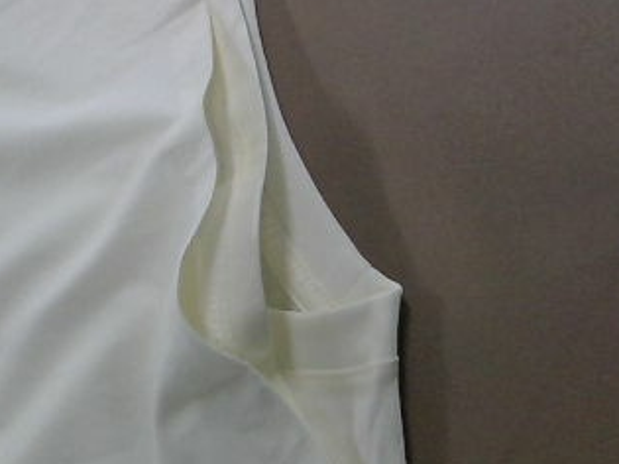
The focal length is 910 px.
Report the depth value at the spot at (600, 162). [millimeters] 279 millimeters
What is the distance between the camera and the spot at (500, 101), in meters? 0.295 meters
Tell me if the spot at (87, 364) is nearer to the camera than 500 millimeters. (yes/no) yes
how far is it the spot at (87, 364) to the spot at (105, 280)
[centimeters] 3.2 centimeters
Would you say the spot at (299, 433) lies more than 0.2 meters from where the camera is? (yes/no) yes
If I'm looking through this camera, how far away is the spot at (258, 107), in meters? 0.325 meters
